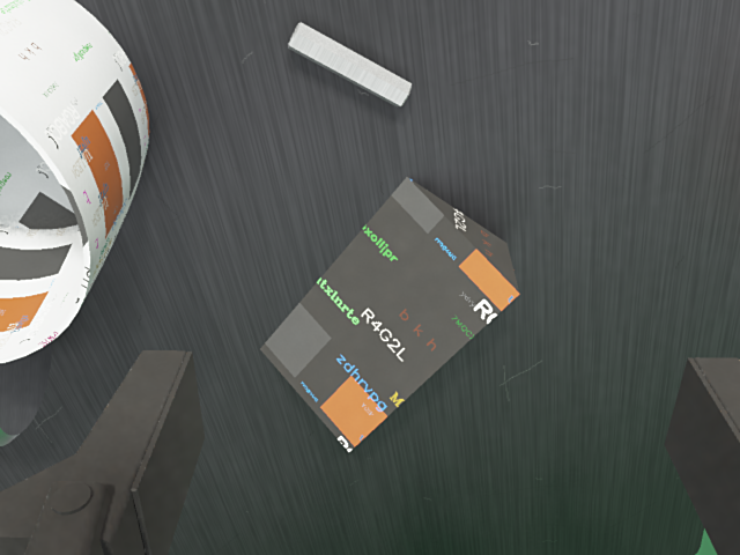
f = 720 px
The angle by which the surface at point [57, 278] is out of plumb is 3°.
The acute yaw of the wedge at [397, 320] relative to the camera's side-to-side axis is 54°.
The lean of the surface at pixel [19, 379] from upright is 0°.
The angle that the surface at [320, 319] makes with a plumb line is 57°.
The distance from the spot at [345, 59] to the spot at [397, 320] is 3.4 in.
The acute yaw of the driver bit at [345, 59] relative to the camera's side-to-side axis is 29°.
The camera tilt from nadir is 36°.
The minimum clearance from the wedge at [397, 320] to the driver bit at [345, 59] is 1.0 in.
